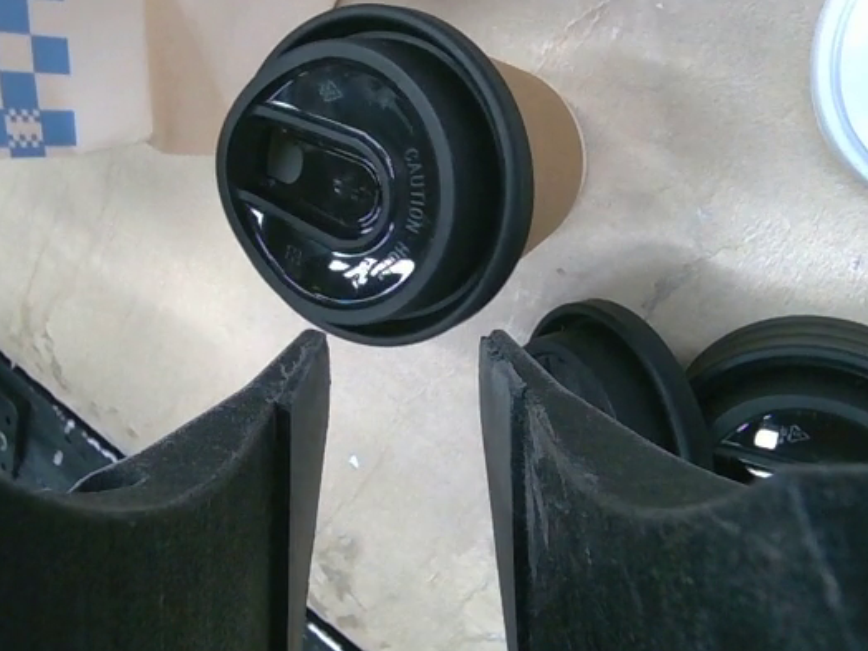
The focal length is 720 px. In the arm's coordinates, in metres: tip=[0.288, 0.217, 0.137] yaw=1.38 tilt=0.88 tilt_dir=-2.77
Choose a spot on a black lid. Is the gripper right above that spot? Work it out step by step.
Black lid: pixel (375, 174)
Spot straight below the gripper: (476, 311)
Gap right in the picture ≈ -0.023 m
Gap up in the picture ≈ 0.033 m
Picture right, in the arm's axes = (cos(yaw), sin(yaw)) = (cos(1.38), sin(1.38)) = (0.190, 0.982)
Picture up, in the arm's axes = (-sin(yaw), cos(yaw)) = (-0.982, 0.190)
Move = gap right × picture right + gap up × picture up = -0.023 × (0.190, 0.982) + 0.033 × (-0.982, 0.190) = (-0.037, -0.016) m
New position = tip + move = (0.288, 0.217) + (-0.037, -0.016) = (0.251, 0.201) m
Distance to move = √((-0.037)² + (-0.016)²) = 0.040 m
Lined up (within 0.02 m)? 0.040 ≥ 0.02, so no
